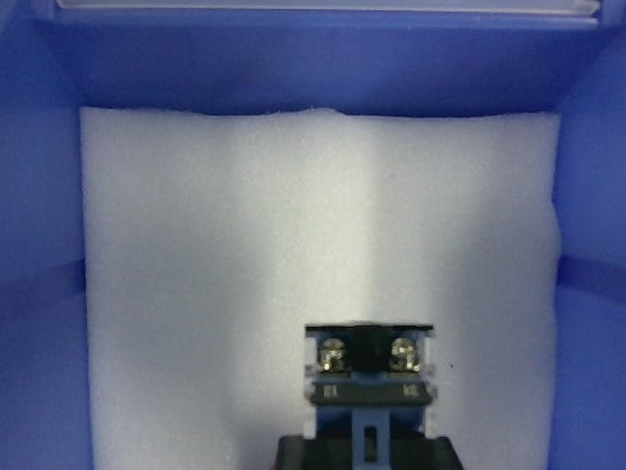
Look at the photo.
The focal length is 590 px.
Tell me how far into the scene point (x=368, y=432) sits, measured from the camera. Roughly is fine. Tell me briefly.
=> Approximately 14 cm.
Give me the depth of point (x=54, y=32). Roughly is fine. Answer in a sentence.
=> It's 18 cm away.
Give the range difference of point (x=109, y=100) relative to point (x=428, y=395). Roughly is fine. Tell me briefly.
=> 7 cm behind.
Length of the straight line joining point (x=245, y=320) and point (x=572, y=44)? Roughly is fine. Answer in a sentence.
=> That's roughly 15 cm.
